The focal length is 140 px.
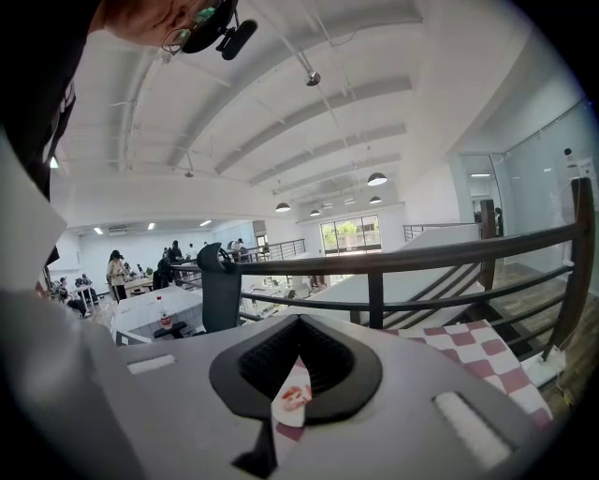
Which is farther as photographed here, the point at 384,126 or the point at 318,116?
the point at 384,126

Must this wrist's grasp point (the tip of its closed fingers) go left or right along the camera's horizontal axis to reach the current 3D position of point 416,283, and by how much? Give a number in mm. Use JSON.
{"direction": "right", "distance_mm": 1529}

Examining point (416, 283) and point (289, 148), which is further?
point (289, 148)

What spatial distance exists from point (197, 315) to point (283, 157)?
14.592 feet

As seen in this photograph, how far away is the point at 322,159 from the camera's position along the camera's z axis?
4.17m

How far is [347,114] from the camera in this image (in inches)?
94.65

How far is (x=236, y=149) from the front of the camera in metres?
3.09

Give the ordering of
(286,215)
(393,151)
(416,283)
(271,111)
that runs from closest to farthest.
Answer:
(416,283), (271,111), (393,151), (286,215)

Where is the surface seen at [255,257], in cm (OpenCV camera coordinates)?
(-166.7, 57.5, 524.9)

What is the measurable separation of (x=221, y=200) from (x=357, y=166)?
4757 millimetres

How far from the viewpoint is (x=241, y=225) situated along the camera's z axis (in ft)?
17.05

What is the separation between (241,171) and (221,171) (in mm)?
664

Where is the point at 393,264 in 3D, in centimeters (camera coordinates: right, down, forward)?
(35.2, 8.5, 47.2)

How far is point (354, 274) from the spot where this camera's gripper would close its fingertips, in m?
0.51

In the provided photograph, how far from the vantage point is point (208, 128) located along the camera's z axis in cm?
203.3

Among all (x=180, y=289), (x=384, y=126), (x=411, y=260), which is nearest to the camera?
(x=411, y=260)

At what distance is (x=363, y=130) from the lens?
291.3 centimetres

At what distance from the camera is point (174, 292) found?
4.043 ft

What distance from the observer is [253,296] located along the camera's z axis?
89.4cm

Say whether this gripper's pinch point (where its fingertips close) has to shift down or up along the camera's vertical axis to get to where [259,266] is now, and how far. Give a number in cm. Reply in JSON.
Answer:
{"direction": "down", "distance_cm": 8.4}

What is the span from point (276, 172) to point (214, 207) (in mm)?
2321

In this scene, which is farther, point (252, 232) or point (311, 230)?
point (311, 230)

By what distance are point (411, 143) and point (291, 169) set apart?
12.025 feet

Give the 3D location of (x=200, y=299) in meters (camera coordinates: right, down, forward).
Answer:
(-0.839, 0.485, 1.012)

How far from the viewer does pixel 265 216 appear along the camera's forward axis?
209.19 inches

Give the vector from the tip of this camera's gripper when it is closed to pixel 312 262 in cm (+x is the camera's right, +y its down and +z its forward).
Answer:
(6.3, 4.1, 52.9)

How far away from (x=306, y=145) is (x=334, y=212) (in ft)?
9.98
